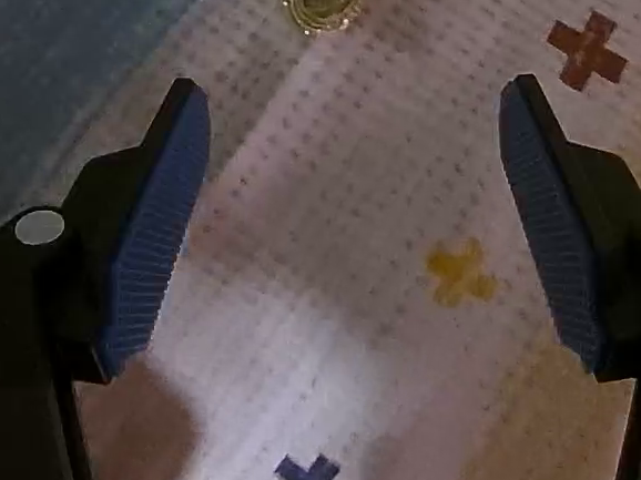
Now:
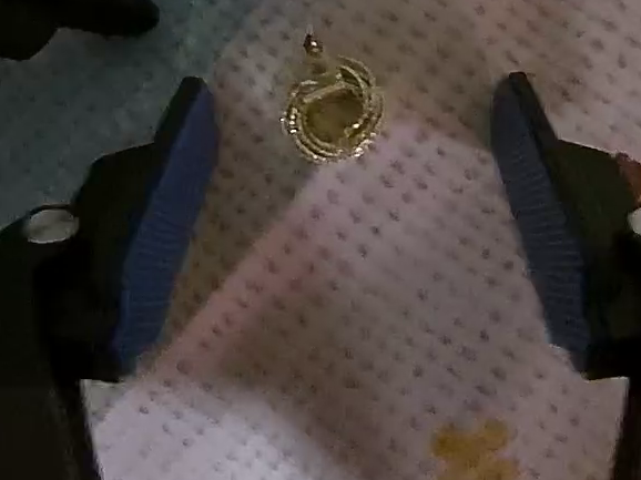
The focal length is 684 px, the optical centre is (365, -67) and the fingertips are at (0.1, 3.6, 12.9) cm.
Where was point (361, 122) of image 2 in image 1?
[346, 0]
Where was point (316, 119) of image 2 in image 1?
[310, 0]
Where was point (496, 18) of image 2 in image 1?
out of view
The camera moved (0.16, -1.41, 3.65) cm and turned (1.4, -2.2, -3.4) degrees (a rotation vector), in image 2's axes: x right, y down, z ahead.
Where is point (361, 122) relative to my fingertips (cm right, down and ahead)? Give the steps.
In image 1: (346, 0)
Lens distortion: small
Without the rotation = (346, 0) rotated by (-1.4, 2.2, 3.4) degrees = (368, 16)
Shift in y = 16 - 122 = -106 px
Pixels from centre = 16 - (-67) = 83 px
Depth = (focal length * move down - pixels from centre * move ahead) / shift = (684 * (-1.41) - 83 * 3.65) / (-106) = (-964.44 - 302.95) / (-106) = -1267.39 / (-106) = 12.0 cm
Right of the camera = (x - centre x) * depth / focal length = (361 - 365) * 12.0 / 684 = -0.1 cm
Down from the camera = (y - centre y) * depth / focal length = (122 - (-67)) * 12.0 / 684 = 3.3 cm
From the fingertips = (right, down, depth) - fingertips = (-0.1, 3.3, 12.0) - (0.1, 3.6, 12.9) = (-0.2, -0.3, -0.9) cm
Would closing now pinch that exact spot? yes
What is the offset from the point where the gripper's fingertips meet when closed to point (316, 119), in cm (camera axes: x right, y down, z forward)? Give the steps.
In image 1: (310, 0)
Lens distortion: small
Without the rotation = (310, 0) rotated by (-1.4, 2.2, 3.4) degrees = (332, 14)
Shift in y = 14 - 119 = -105 px
Pixels from centre = 14 - (-67) = 81 px
Depth = (focal length * move down - pixels from centre * move ahead) / shift = (684 * (-1.41) - 81 * 3.65) / (-105) = (-964.44 - 295.65) / (-105) = -1260.09 / (-105) = 12.0 cm
Right of the camera = (x - centre x) * depth / focal length = (316 - 365) * 12.0 / 684 = -0.9 cm
Down from the camera = (y - centre y) * depth / focal length = (119 - (-67)) * 12.0 / 684 = 3.3 cm
From the fingertips = (right, down, depth) - fingertips = (-0.9, 3.3, 12.0) - (0.1, 3.6, 12.9) = (-1.0, -0.3, -0.9) cm
Would closing now pinch that exact spot? yes
